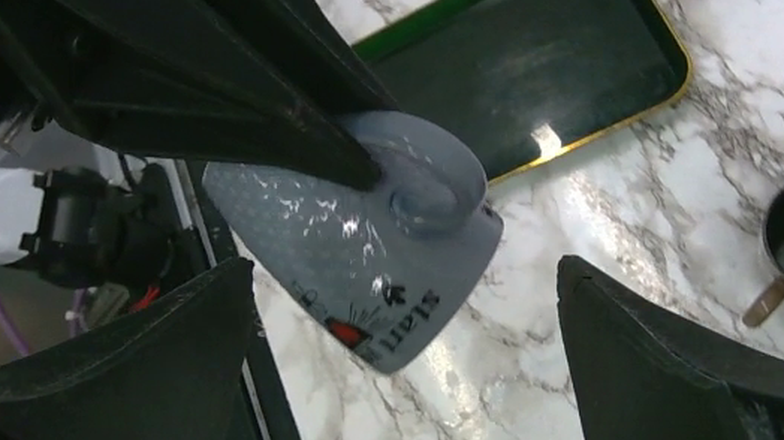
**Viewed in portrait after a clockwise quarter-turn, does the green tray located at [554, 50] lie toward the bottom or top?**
bottom

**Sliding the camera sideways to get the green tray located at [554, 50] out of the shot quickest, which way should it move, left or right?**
left

